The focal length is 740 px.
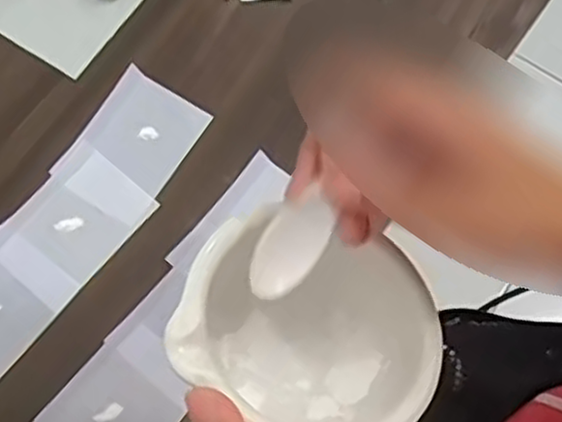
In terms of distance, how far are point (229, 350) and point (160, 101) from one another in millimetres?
345

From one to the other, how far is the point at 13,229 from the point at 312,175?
37.2cm

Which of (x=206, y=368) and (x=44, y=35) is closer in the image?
(x=206, y=368)

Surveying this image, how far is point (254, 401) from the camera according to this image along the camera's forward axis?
0.28 meters

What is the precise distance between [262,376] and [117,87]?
371 millimetres

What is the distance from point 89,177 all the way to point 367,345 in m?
0.34

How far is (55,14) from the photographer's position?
635 millimetres

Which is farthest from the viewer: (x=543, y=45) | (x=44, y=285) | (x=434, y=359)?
(x=543, y=45)

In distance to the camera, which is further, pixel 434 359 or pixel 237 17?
pixel 237 17

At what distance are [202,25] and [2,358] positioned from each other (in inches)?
11.96

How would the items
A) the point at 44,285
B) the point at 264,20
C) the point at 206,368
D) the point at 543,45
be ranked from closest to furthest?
1. the point at 206,368
2. the point at 44,285
3. the point at 264,20
4. the point at 543,45

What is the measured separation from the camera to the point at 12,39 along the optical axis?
2.061ft

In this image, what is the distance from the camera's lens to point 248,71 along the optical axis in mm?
611

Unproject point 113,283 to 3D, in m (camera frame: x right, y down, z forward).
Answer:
(-0.122, 0.053, 0.547)

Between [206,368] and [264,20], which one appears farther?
[264,20]

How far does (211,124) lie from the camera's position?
1.937 ft

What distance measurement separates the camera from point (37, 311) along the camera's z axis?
0.54m

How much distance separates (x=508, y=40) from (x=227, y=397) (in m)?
0.47

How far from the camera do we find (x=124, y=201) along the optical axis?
1.862 ft

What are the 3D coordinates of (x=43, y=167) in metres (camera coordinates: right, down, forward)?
(-0.183, -0.033, 0.580)

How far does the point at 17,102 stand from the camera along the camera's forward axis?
0.60 m

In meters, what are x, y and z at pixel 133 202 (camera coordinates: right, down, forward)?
(-0.112, -0.006, 0.567)

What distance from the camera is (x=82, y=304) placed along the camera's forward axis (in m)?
0.55
